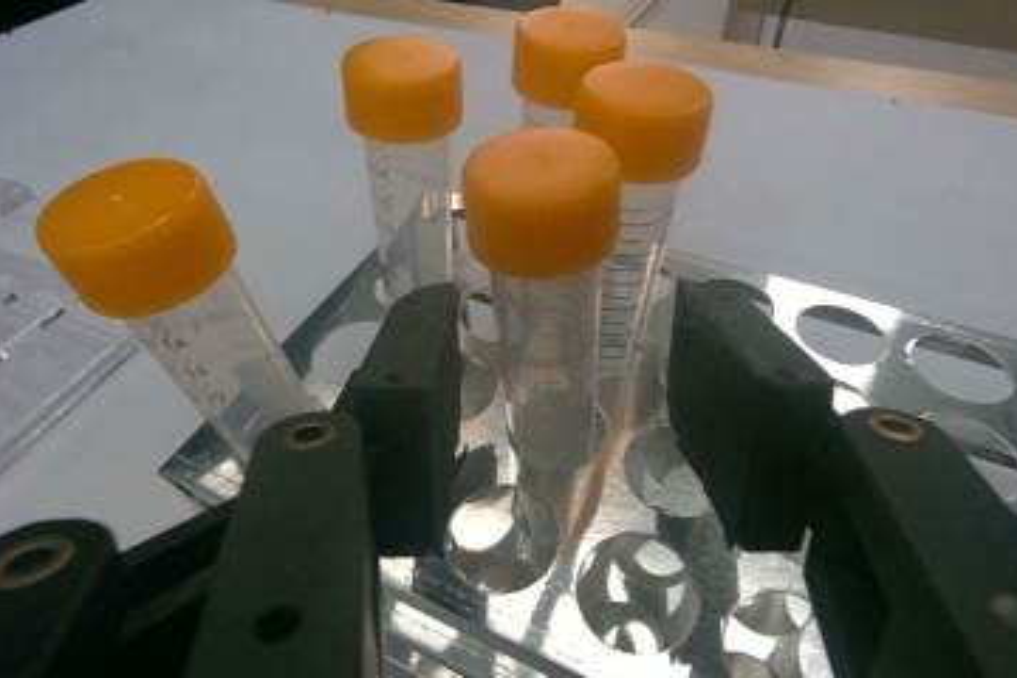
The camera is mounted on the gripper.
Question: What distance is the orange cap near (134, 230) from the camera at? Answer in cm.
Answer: Around 7.2 cm.

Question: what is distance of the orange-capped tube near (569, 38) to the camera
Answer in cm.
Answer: Maybe 10.9 cm.

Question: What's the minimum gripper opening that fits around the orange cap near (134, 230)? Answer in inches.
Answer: Around 0.8 in, I'd say.

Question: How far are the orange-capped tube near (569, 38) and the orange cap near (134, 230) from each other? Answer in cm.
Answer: It comes to 7.7 cm.

